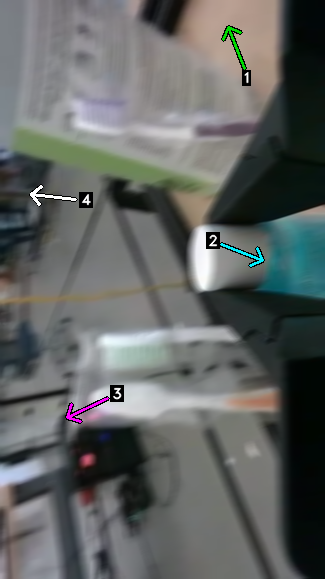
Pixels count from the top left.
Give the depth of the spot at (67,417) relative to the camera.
The spot at (67,417) lies at roughly 78.1 in from the camera.
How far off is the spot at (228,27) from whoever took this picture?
From where the picture was taken, the spot at (228,27) is about 10.8 in away.
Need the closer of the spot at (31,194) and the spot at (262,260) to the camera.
Out of the spot at (31,194) and the spot at (262,260), closest to the camera is the spot at (262,260).
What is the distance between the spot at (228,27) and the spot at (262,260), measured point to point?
Measured in 3D, the distance from the spot at (228,27) to the spot at (262,260) is 11.9 in.
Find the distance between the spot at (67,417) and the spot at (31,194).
The real-world distance between the spot at (67,417) and the spot at (31,194) is approximately 125.9 in.
